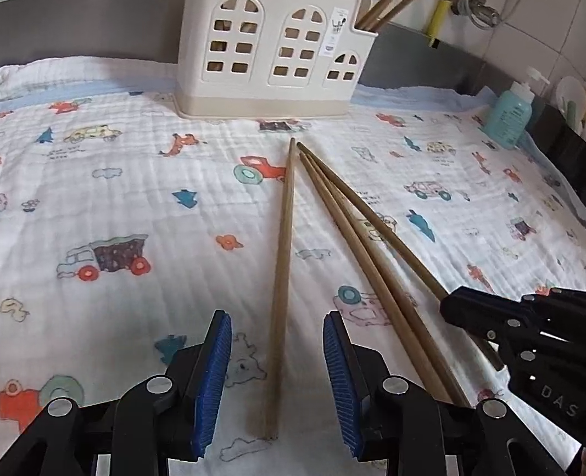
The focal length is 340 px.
Based on this photo, what's the distance between the cream utensil holder near 273,44 and pixel 262,465 in centimeters? Roughly is fine. Write numbers in words.
=> Thirty centimetres
Let me know the depth of pixel 12,260. Give it in centimeters. Roughly is fine. Write numbers in words.
=> Fourteen centimetres
Give the pixel coordinates of a teal bottle.
=> 509,111
